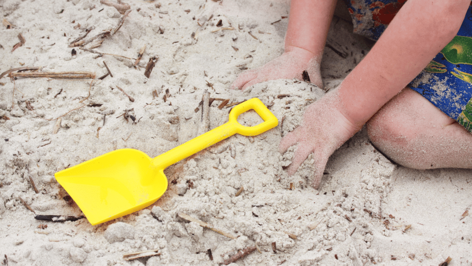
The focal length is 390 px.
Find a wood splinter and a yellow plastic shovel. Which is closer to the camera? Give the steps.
Wood splinter: pixel (55, 75), depth ≈ 58.1 cm
Yellow plastic shovel: pixel (143, 172), depth ≈ 51.2 cm
Compare the depths: 51.2 < 58.1
Closer to the camera: yellow plastic shovel
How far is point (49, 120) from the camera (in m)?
0.535
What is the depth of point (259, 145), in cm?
54.2
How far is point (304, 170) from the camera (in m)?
0.532
